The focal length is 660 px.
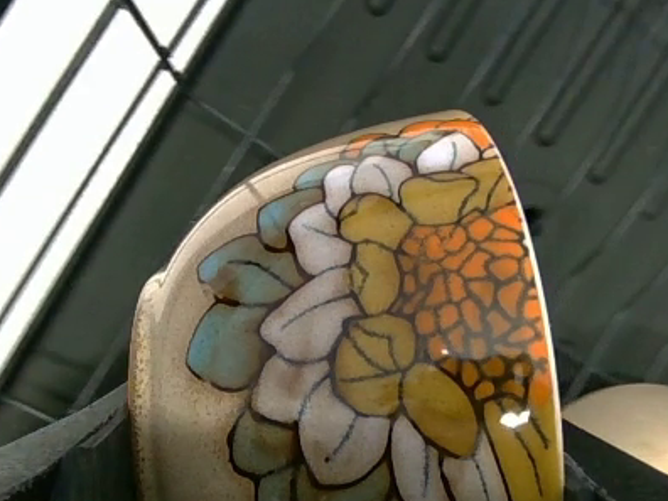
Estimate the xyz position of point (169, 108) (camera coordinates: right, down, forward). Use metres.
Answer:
(-0.060, -0.052, 0.249)

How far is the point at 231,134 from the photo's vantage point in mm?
257

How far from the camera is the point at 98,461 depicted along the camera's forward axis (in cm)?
9.0

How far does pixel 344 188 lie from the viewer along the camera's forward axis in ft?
0.336

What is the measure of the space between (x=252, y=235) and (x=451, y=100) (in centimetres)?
19.2

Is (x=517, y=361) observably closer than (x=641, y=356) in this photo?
Yes

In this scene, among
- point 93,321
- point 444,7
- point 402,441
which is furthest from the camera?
point 444,7

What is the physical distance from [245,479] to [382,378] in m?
0.024

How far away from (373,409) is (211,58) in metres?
0.197

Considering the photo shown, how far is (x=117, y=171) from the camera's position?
24.6 cm

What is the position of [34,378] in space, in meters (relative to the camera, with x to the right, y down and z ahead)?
(-0.111, 0.048, 0.245)

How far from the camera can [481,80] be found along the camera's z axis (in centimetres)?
27.5

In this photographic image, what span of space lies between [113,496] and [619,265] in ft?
0.831

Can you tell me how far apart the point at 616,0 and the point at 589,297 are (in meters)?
0.126

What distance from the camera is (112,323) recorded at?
25.1cm

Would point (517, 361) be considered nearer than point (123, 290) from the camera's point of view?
Yes

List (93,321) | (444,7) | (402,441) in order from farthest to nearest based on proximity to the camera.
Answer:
(444,7) → (93,321) → (402,441)

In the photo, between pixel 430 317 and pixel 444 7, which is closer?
pixel 430 317

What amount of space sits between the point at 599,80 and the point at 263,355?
0.243 m

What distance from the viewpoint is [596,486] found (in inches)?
3.11

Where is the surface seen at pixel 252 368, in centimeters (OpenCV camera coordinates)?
(-1.1, 1.7, 9.2)

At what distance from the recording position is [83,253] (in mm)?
247

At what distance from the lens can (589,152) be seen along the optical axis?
28.5cm
